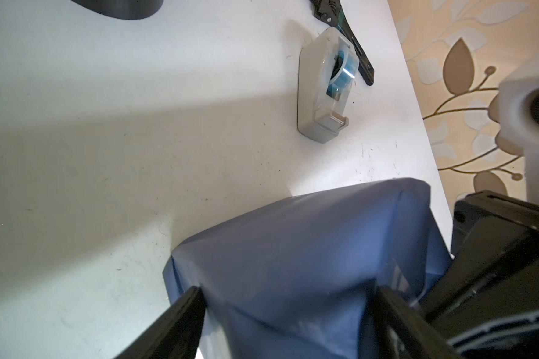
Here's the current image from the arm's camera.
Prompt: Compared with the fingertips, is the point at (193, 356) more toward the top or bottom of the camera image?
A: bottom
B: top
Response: A

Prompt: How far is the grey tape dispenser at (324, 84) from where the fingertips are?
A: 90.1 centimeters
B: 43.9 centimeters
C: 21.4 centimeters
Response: C

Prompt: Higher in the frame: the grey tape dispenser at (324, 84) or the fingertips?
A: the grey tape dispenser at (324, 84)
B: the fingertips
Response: A

